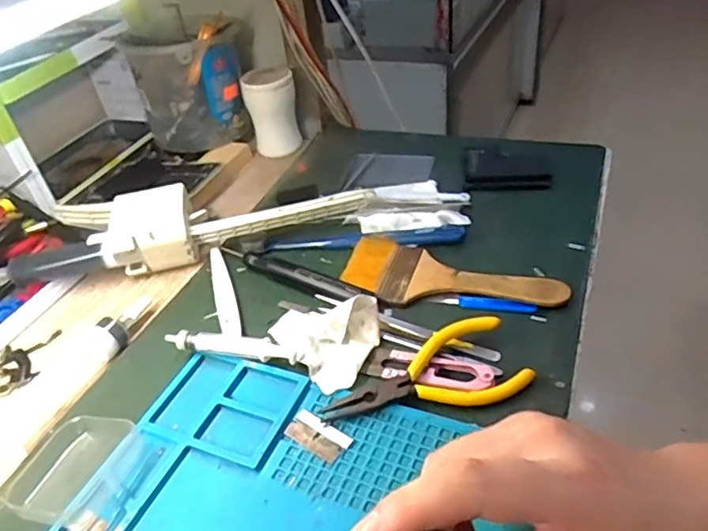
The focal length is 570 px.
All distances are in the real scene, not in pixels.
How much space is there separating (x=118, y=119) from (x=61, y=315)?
34.3 centimetres

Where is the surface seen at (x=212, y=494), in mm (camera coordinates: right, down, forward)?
(-78, 126, 315)

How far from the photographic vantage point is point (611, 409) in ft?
5.612

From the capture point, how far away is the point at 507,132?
239.9 centimetres

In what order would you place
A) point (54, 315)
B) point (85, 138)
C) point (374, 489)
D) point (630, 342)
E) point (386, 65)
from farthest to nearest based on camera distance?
point (630, 342)
point (386, 65)
point (85, 138)
point (54, 315)
point (374, 489)

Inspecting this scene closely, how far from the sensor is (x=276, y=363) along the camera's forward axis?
38.0 cm

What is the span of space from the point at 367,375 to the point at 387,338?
0.034m

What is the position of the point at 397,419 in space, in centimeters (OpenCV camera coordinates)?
(2.6, 9.2, 33.9)

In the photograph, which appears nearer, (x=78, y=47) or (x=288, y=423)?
(x=288, y=423)

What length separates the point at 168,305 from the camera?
1.494ft

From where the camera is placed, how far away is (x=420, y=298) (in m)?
0.418

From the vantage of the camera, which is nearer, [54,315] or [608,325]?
[54,315]

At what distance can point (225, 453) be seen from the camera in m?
0.333

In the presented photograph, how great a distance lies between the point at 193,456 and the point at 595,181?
0.397m

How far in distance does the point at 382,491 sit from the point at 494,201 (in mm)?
282

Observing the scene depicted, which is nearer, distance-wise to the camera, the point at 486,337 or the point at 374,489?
the point at 374,489

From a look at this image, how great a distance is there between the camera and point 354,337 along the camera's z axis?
1.307 feet

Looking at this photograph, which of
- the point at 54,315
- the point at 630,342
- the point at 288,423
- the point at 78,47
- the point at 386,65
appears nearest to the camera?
the point at 288,423

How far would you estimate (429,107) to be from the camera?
3.977 feet

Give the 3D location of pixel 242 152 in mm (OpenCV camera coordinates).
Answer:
(-121, -121, 618)

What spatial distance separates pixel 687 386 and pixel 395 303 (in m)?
1.518

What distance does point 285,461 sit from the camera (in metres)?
0.328

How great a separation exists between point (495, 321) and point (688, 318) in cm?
141.9
